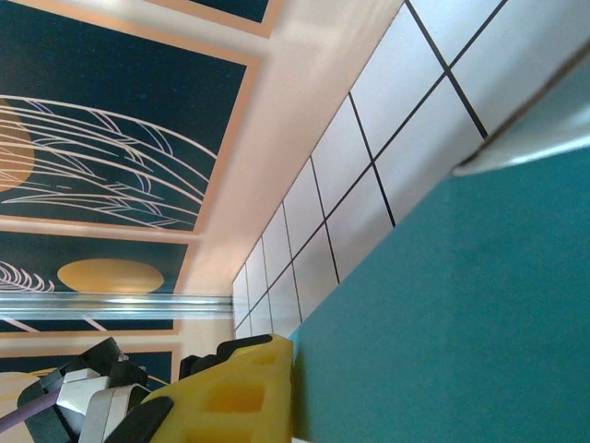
### does the point at column 361, row 61 exceed 20 cm in distance from the camera
Yep

### Compared with the point at column 494, row 26, is the point at column 24, row 106 closer to the camera?
Nope

### How far is the point at column 494, row 26 from the point at column 146, row 83? Use a full sentence.
The 3D distance between the point at column 494, row 26 and the point at column 146, row 83 comes to 29.3 cm.

### What is the depth value of the point at column 146, row 83? Use a full sentence.
Looking through the camera, the point at column 146, row 83 is about 34.6 cm away.

### Any idea how far the point at column 361, row 61 is from the point at column 366, row 137? Use a full sentence.
A straight line from the point at column 361, row 61 to the point at column 366, row 137 would be 7.8 cm long.

### Looking at this photo, what's the depth of the point at column 238, row 197? Use a full sentence.
From the lens, the point at column 238, row 197 is about 52.0 cm away.

### dist the point at column 238, row 197 to the point at column 24, row 106? Use a full sentence.
The point at column 24, row 106 lies at a distance from the point at column 238, row 197 of about 26.0 cm.

### From where this photo was taken, how far away is the point at column 125, row 24? Use a full sentence.
In this image, the depth of the point at column 125, row 24 is roughly 29.7 cm.

